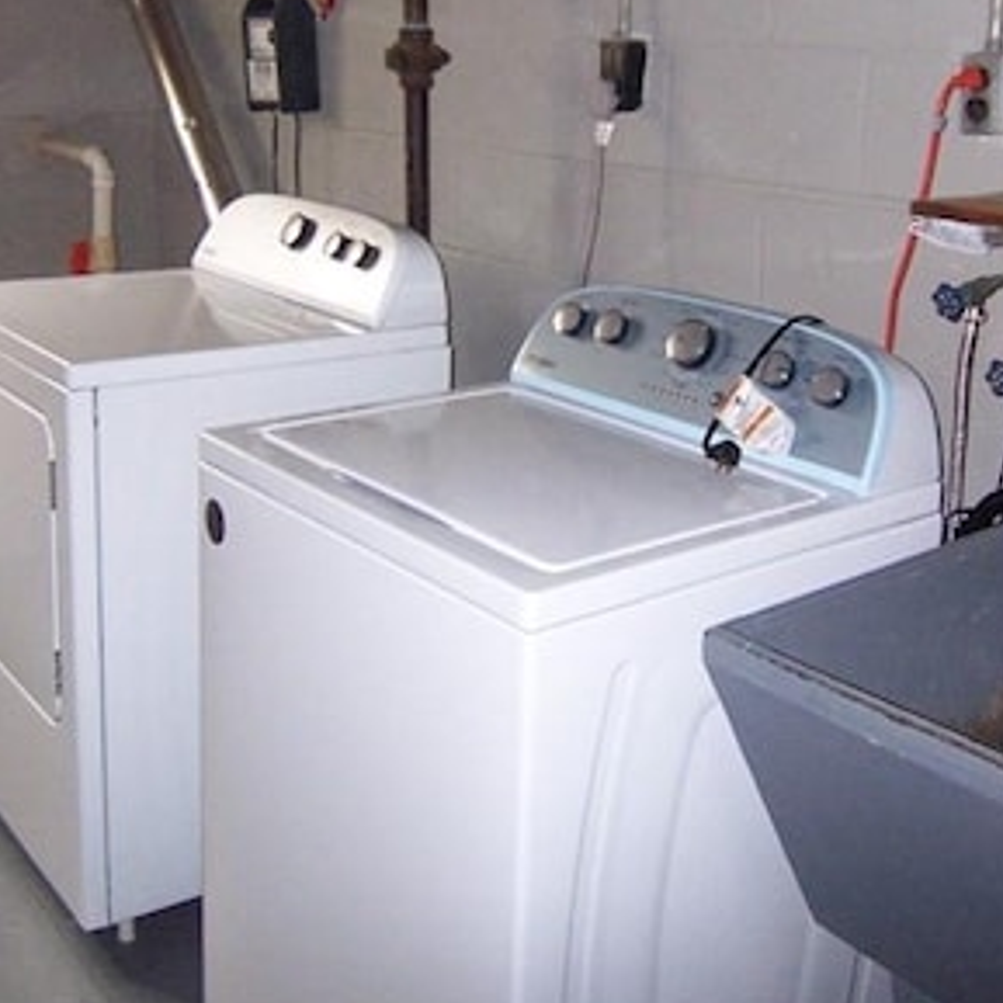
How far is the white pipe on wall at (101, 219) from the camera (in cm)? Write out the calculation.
Endpoints: (66, 137), (102, 273)
Actual size ≈ 34.5 cm
Size in the image = sqrt((102 - 66)^2 + (273 - 137)^2) = 141 px
Focal length ≈ 1420 px
Depth = focal length * actual size / size in the image = 1420 * 34.5 / 141 = 347.4 cm
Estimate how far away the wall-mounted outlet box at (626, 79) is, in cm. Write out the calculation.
Endpoints: (623, 33), (623, 114)
Actual size ≈ 13.4 cm
Size in the image = 114 - 33 = 81 px
Depth = focal length * actual size / size in the image = 1420 * 13.4 / 81 = 234.9 cm
